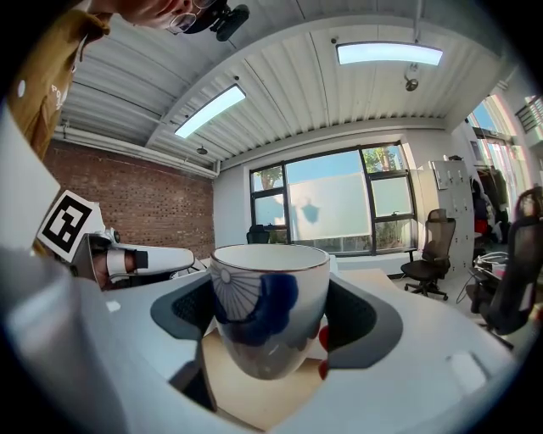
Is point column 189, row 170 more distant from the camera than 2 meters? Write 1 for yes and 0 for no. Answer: 1
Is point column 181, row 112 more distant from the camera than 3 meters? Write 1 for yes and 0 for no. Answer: 0
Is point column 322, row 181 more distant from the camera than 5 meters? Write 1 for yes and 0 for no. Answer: 0
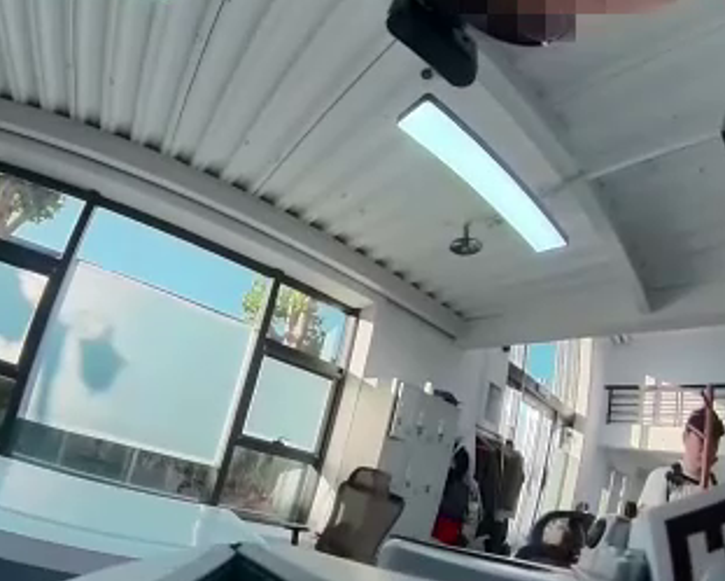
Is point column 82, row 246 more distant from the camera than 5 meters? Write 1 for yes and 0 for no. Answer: 0
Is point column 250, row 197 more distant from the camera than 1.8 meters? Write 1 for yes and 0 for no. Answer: 1
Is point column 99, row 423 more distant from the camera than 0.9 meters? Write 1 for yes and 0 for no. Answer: 1
